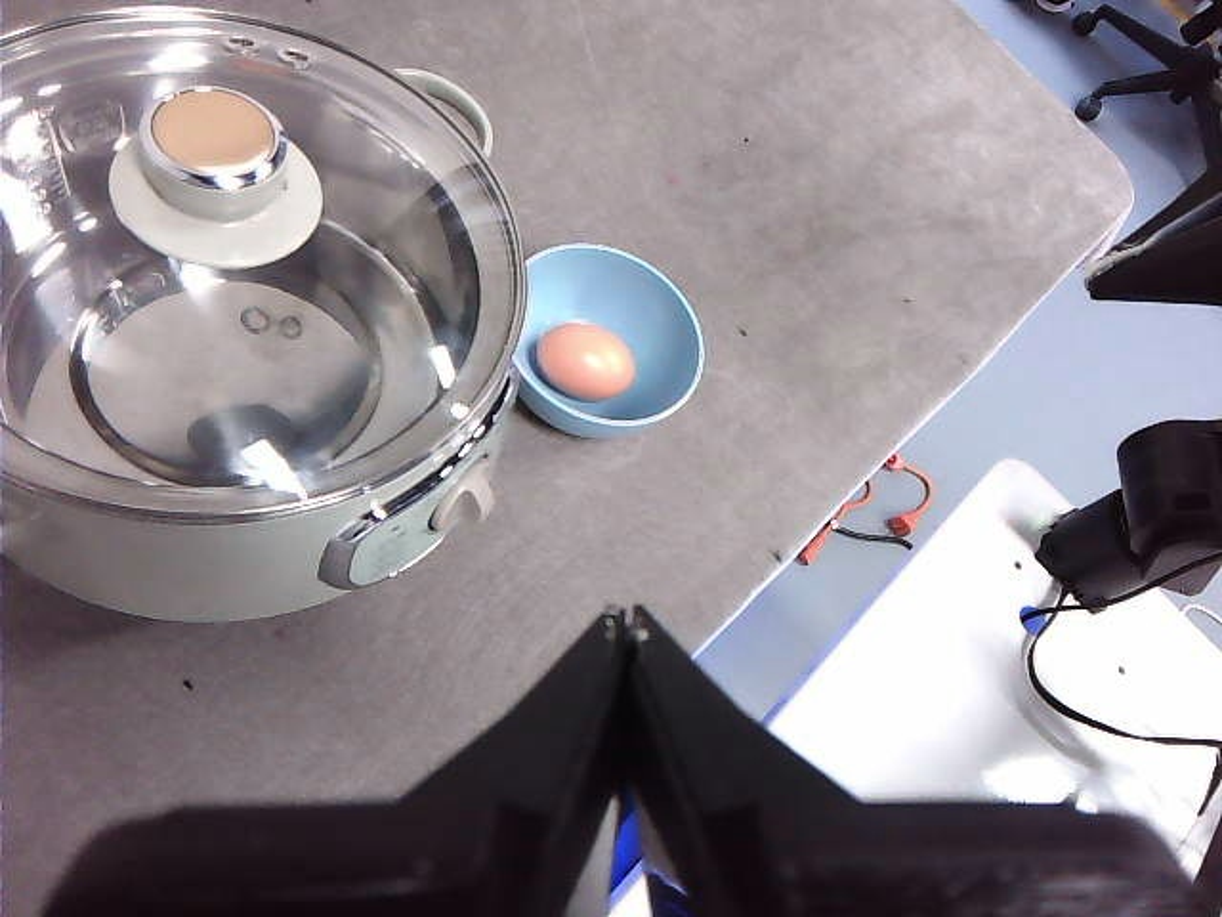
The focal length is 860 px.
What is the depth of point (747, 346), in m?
0.587
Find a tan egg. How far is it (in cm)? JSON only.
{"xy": [585, 360], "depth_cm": 50.0}
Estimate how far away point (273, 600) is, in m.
0.371
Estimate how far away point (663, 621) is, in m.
0.479
